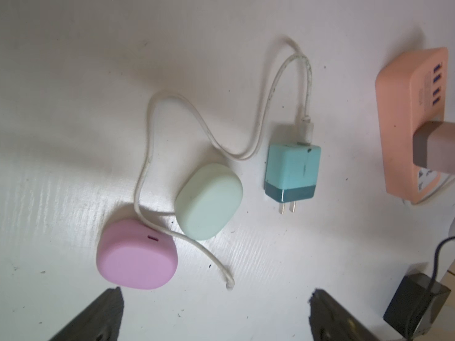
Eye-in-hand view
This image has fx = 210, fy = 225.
The fingertips would draw level with the pink case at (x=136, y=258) after a forward move of 4.2 cm.
From the hand's current position, the pink case is to the left.
